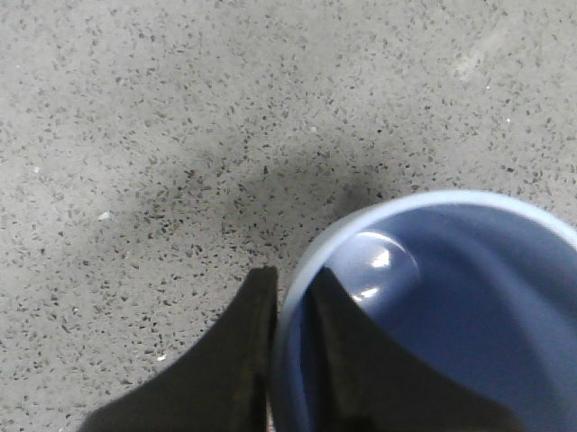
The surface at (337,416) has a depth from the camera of seven centimetres.
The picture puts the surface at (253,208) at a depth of twenty centimetres.
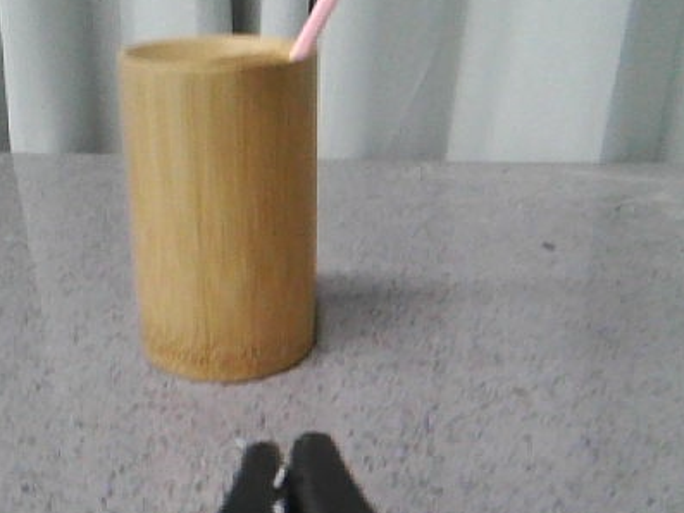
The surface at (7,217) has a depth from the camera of fifty-four centimetres.
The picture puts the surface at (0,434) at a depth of thirty-one centimetres.
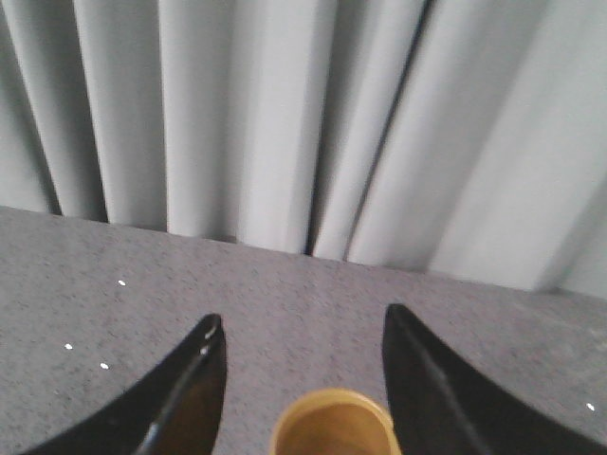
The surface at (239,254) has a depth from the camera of sixty centimetres.
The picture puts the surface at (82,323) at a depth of forty-nine centimetres.
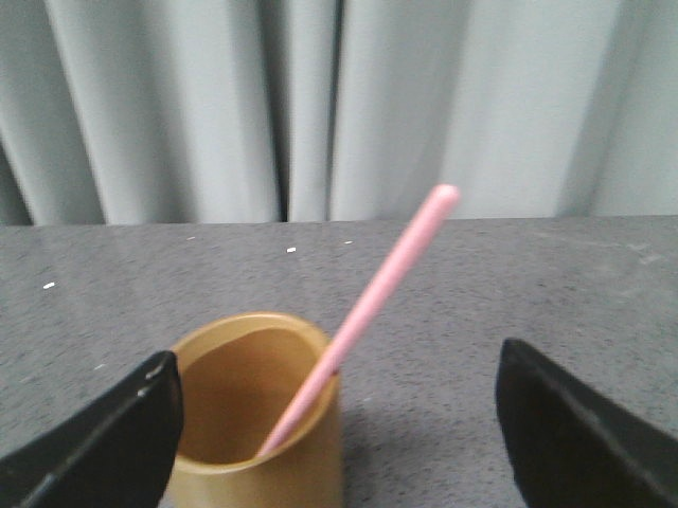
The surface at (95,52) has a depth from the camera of forty-seven centimetres.
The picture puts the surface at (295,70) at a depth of forty-seven centimetres.
